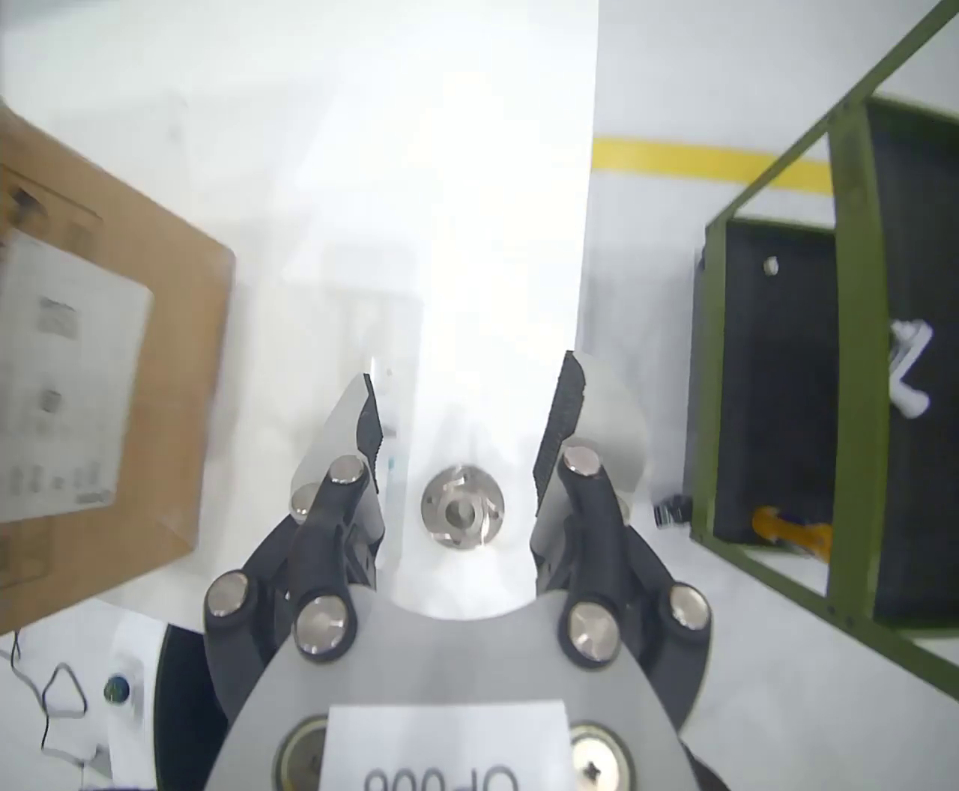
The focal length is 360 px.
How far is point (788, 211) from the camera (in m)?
0.817
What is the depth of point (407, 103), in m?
0.269
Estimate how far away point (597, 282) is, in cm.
85.2
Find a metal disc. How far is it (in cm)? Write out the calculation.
Position in the image: (462, 514)
Endpoints: (462, 464), (462, 550)
Size in the image = 550 - 464 = 86 px
Actual size: about 5.7 cm
Distance = focal length * actual size / size in the image = 360 * 5.7 / 86 = 23.9 cm
